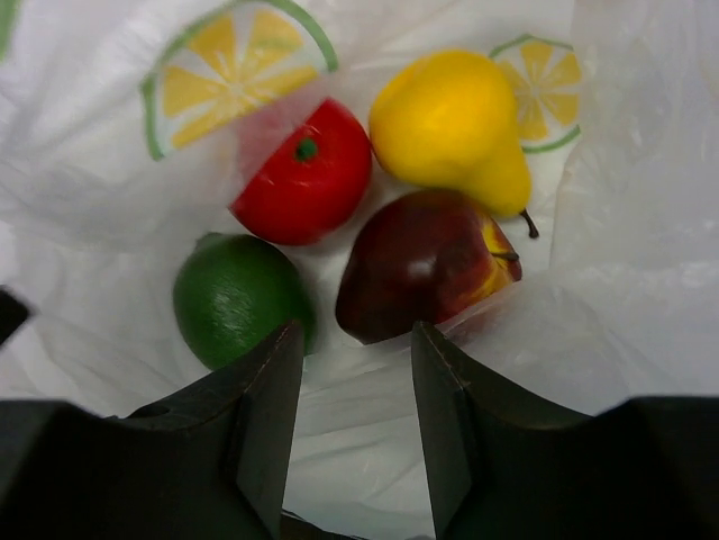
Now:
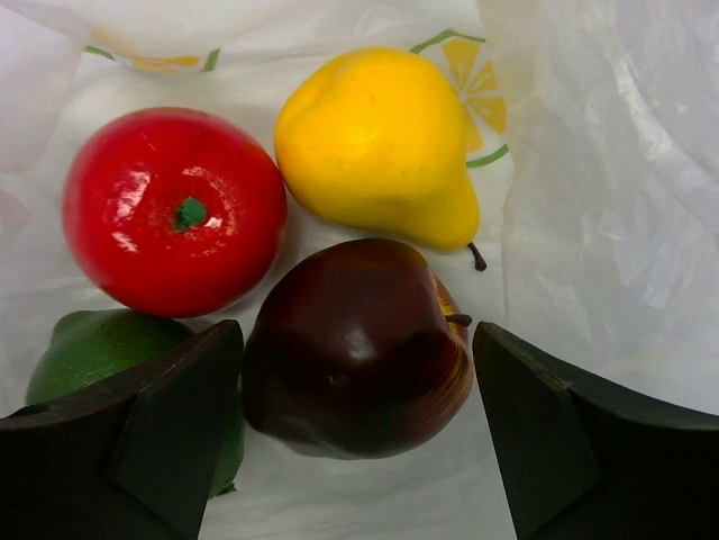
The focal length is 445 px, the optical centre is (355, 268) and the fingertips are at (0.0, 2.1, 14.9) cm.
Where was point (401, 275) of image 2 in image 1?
[449, 209]
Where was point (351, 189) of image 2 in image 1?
[418, 153]
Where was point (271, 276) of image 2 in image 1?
[357, 219]
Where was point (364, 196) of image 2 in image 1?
[428, 159]
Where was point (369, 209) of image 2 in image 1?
[433, 171]
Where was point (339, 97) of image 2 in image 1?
[415, 86]
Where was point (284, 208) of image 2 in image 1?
[372, 168]
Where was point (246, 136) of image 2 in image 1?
[348, 112]
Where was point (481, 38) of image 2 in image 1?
[554, 42]
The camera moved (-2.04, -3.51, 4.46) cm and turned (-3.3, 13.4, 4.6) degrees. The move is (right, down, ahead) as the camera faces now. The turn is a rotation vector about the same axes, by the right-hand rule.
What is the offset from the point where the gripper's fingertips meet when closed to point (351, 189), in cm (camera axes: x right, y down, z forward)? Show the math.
Same point in image 1: (418, 153)
Lens distortion: small
Corrected for the turn = (418, 153) rotated by (3.3, -13.4, -4.6) degrees = (303, 125)
Shift in y = 125 - 189 = -64 px
Pixels from centre = 125 - 268 = -143 px
Depth = (focal length × move down - pixels from centre × move ahead) / shift = (445 × (-3.51) - (-143) × 4.46) / (-64) = (-1561.95 - (-637.78)) / (-64) = -924.17 / (-64) = 14.4 cm
Right of the camera = (x - centre x) × depth / focal length = (351 - 355) × 14.4 / 445 = -0.1 cm
Down from the camera = (y - centre y) × depth / focal length = (189 - 268) × 14.4 / 445 = -2.6 cm
From the fingertips = (right, down, depth) - fingertips = (-0.1, -2.6, 14.4) - (0.0, 2.1, 14.9) = (-0.1, -4.7, -0.5) cm
Is that point where the fingertips would close? no
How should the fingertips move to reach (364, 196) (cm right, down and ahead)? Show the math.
Same point in image 1: (428, 159)
Lens distortion: small
Corrected for the turn = (428, 159) rotated by (3.3, -13.4, -4.6) degrees = (314, 131)
Shift in y = 131 - 196 = -65 px
Pixels from centre = 131 - 268 = -137 px
Depth = (focal length × move down - pixels from centre × move ahead) / shift = (445 × (-3.51) - (-137) × 4.46) / (-65) = (-1561.95 - (-611.02)) / (-65) = -950.93 / (-65) = 14.6 cm
Right of the camera = (x - centre x) × depth / focal length = (364 - 355) × 14.6 / 445 = 0.3 cm
Down from the camera = (y - centre y) × depth / focal length = (196 - 268) × 14.6 / 445 = -2.4 cm
From the fingertips = (right, down, depth) - fingertips = (0.3, -2.4, 14.6) - (0.0, 2.1, 14.9) = (0.3, -4.5, -0.3) cm
Is that point where the fingertips would close? no
